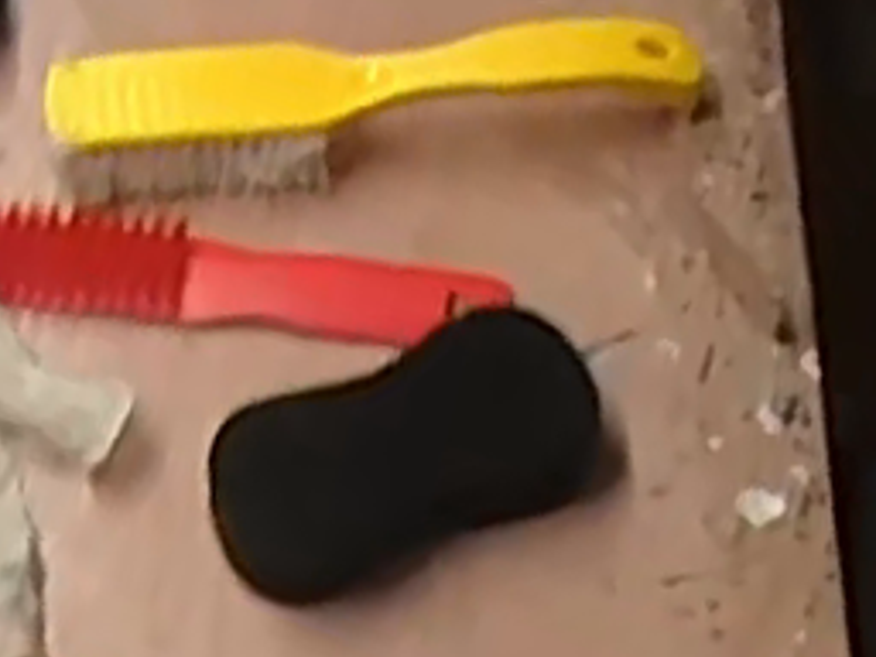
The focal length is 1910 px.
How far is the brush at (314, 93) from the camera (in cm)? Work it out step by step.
Edge pixels: (47, 134), (706, 84)
True size across the line of sight ≈ 23.1 cm
Size in pixels = √((706 − 47)² + (134 − 84)²) = 661 px
Distance = focal length × true size / size in pixels = 1910 × 23.1 / 661 = 66.7 cm
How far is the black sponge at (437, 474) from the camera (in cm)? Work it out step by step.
Edge pixels: (215, 533), (594, 375)
True size across the line of sight ≈ 13.2 cm
Size in pixels = √((594 − 215)² + (533 − 375)²) = 411 px
Distance = focal length × true size / size in pixels = 1910 × 13.2 / 411 = 61.3 cm
